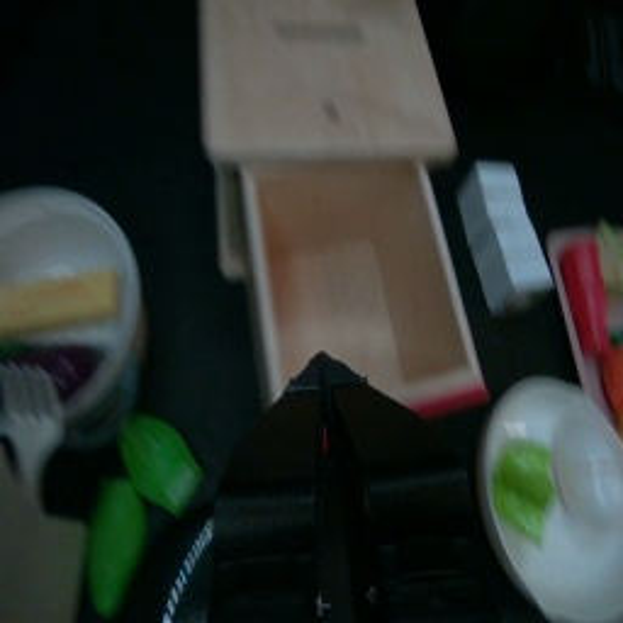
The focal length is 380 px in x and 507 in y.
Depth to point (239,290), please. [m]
0.288 m.
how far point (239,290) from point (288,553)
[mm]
228 mm.
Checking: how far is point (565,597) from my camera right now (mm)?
247 mm.
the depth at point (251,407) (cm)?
26.4 cm.
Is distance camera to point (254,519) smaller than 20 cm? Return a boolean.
True
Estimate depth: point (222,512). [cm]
7.1 cm.
